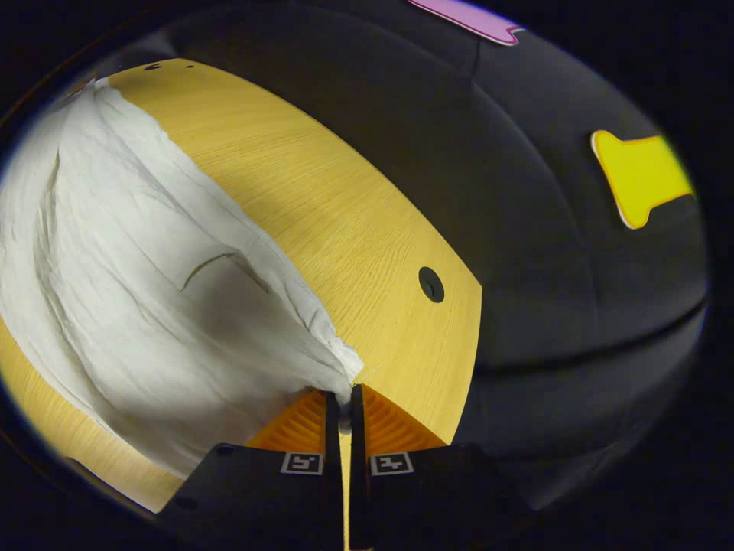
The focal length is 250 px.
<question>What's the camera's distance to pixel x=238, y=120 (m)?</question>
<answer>0.215 m or so.</answer>
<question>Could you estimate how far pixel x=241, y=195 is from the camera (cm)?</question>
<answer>The depth is 18.0 cm.</answer>
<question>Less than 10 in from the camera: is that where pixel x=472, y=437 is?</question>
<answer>no</answer>
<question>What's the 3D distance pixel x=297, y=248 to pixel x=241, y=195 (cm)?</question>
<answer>That's roughly 7.4 cm.</answer>
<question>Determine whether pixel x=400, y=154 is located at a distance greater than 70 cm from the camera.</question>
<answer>no</answer>
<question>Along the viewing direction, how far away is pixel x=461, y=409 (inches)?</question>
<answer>Pixel x=461, y=409 sits about 9.8 in away.</answer>
